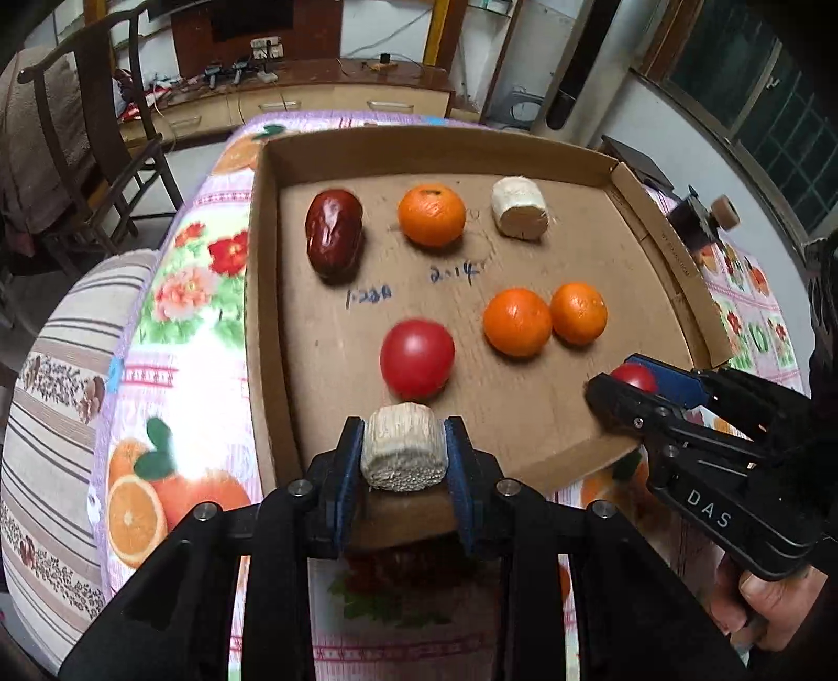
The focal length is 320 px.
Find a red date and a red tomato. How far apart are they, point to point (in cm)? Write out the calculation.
Red date: pixel (333, 233), depth ≈ 14.2 cm
Red tomato: pixel (417, 358), depth ≈ 12.1 cm
Gap in the image plane ≈ 6.8 cm
Depth gap = 14.2 - 12.1 = 2.1 cm
Total distance = sqrt(gap in the image plane^2 + depth gap^2) = sqrt(6.8^2 + 2.1^2) = 7.1 cm
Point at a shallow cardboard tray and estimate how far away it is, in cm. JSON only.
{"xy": [440, 152], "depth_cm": 18.9}
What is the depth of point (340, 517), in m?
0.072
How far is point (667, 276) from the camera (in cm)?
20.1
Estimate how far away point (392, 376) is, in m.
0.125
